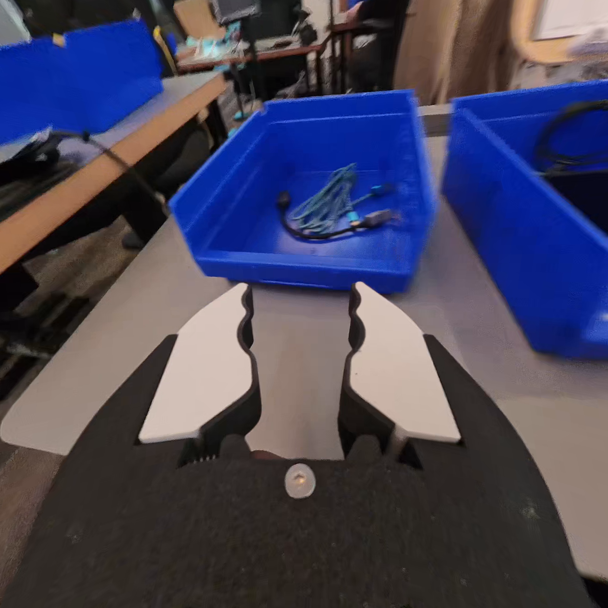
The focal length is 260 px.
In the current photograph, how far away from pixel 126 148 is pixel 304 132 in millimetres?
261

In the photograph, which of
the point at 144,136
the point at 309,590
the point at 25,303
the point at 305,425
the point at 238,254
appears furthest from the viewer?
the point at 25,303

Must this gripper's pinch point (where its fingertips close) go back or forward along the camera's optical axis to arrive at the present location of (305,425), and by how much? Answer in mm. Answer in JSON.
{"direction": "forward", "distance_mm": 49}

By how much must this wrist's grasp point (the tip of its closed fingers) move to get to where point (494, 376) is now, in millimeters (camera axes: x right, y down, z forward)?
(149, 66, 55)

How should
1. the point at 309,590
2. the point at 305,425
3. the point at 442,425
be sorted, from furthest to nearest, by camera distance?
the point at 305,425 → the point at 442,425 → the point at 309,590

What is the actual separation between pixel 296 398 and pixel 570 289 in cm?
19.9

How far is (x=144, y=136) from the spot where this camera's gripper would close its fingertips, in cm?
43.1

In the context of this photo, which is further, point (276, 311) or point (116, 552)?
point (276, 311)

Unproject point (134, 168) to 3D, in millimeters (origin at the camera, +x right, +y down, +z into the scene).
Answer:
(-262, -210, 395)

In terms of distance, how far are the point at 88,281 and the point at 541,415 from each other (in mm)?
1934

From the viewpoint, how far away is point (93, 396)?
0.23 m

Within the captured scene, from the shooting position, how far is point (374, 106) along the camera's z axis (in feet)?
1.17

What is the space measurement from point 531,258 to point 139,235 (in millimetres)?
602

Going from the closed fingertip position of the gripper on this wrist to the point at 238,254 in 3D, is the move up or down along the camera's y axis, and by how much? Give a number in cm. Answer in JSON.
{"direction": "up", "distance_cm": 3.8}

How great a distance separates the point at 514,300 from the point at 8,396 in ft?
5.63

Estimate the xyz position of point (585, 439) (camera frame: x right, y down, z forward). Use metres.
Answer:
(0.185, 0.089, 0.168)

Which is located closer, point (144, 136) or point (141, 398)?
point (141, 398)

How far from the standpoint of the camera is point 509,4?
3.874 feet

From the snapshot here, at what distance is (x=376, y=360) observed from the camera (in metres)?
0.08

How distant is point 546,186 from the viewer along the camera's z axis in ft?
0.57

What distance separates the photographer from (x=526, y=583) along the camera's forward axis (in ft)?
0.12

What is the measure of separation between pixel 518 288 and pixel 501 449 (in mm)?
212

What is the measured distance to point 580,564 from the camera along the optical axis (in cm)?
13.4

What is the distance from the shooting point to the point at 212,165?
0.27 meters

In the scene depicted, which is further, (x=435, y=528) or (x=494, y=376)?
(x=494, y=376)

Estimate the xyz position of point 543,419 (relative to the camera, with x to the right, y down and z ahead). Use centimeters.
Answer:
(16.6, 8.0, 17.7)

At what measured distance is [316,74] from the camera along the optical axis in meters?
2.10
